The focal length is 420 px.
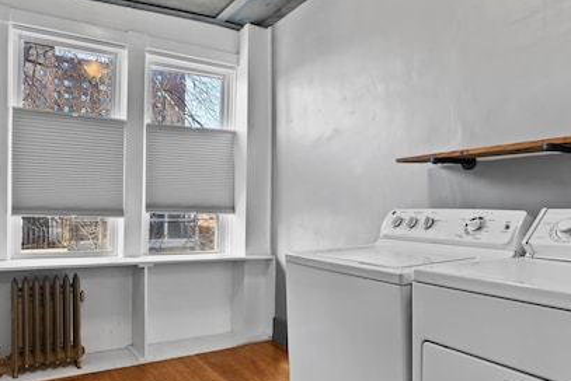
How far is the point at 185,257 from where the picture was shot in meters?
3.24

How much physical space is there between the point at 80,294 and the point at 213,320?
1106 millimetres

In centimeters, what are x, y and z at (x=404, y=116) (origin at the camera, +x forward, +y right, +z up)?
(236, 64, 40)

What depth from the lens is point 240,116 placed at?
3623 mm

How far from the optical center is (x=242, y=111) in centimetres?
361

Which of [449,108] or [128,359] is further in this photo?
[128,359]

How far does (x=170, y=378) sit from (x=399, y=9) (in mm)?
2628

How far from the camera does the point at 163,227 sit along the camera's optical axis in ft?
11.1

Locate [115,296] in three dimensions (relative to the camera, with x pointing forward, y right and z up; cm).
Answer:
(305, -130, -81)

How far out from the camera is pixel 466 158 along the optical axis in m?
1.98

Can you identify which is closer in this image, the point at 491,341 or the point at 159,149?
the point at 491,341

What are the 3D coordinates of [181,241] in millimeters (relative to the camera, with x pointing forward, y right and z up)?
(3468, -893, -441)

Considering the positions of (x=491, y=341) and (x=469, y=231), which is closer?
(x=491, y=341)

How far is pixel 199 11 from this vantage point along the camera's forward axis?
3504mm

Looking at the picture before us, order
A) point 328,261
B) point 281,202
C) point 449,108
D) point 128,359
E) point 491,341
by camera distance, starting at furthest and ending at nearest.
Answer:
point 281,202, point 128,359, point 449,108, point 328,261, point 491,341

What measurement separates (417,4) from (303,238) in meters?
1.66

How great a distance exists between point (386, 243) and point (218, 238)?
74.9 inches

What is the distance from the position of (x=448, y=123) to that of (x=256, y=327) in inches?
86.8

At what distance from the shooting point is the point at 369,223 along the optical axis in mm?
2534

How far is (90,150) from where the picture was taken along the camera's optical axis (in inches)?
119

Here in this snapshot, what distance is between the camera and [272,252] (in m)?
3.49

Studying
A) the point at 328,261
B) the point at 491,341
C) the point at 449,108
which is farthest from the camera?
the point at 449,108

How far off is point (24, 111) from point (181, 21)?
141 centimetres
